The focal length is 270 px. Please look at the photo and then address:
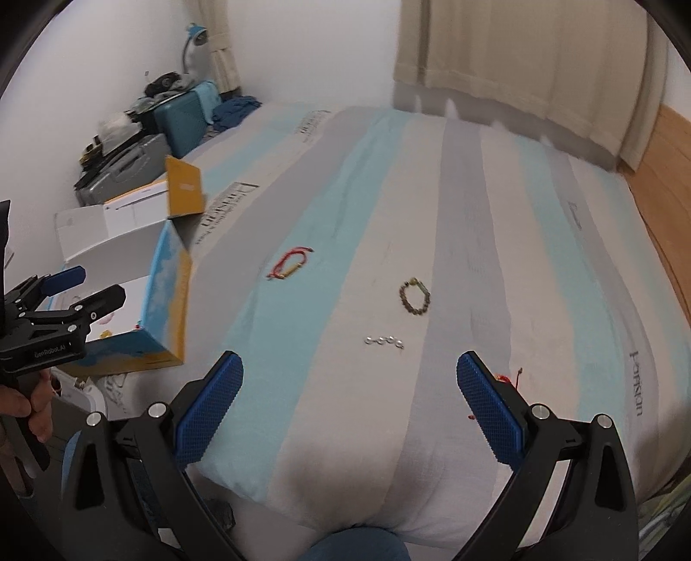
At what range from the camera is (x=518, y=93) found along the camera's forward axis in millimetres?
694

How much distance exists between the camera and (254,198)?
0.62 m

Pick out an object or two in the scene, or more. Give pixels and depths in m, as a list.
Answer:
- bed (475,216): 0.576 m

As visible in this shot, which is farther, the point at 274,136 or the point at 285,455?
the point at 274,136

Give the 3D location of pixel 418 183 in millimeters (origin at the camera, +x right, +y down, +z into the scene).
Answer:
(174, -263, 662)

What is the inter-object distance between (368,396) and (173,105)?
128.7 centimetres

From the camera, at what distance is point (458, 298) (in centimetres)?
42.1

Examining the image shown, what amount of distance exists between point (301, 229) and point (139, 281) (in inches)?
15.19

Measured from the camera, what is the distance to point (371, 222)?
0.56m

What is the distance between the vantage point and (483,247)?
1.667 ft

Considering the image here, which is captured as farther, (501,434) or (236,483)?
(236,483)

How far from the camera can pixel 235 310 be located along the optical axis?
408mm

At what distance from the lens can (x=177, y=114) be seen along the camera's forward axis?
0.80m

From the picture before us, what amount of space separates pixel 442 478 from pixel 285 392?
0.24m

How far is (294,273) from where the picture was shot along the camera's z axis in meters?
0.46

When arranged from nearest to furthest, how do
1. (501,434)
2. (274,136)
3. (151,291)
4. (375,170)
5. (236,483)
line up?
(501,434), (236,483), (151,291), (375,170), (274,136)

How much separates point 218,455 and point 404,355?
30.2cm

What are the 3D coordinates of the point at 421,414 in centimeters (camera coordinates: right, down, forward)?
(9.0, 17.4, 31.0)
